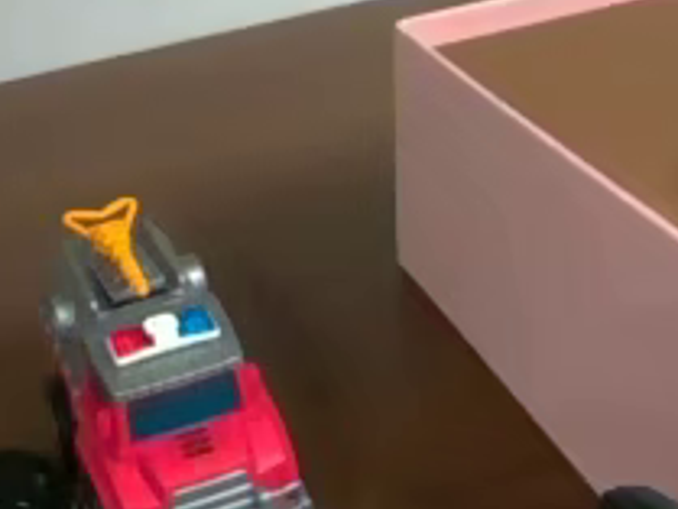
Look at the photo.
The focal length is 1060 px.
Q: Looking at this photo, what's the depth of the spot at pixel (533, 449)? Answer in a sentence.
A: In camera coordinates, the spot at pixel (533, 449) has a depth of 0.351m.
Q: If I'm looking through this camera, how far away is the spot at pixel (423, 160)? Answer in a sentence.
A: The z-distance from the camera to the spot at pixel (423, 160) is 0.388m.
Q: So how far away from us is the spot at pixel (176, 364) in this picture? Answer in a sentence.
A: The distance between the lens and the spot at pixel (176, 364) is 0.284m.
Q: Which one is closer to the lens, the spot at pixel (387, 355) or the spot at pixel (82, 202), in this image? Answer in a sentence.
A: Measured from the camera, the closer of the spot at pixel (387, 355) and the spot at pixel (82, 202) is the spot at pixel (387, 355).
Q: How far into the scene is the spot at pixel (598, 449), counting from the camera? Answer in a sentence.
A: The spot at pixel (598, 449) has a depth from the camera of 0.327m.
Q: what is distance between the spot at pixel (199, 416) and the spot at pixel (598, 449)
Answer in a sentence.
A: The vector from the spot at pixel (199, 416) to the spot at pixel (598, 449) has a length of 0.115m.
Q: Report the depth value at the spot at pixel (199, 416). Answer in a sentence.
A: The camera is separated from the spot at pixel (199, 416) by 0.291m.
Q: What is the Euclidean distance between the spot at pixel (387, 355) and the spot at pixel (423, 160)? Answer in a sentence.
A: The spot at pixel (423, 160) lies at a distance from the spot at pixel (387, 355) of about 0.070m.
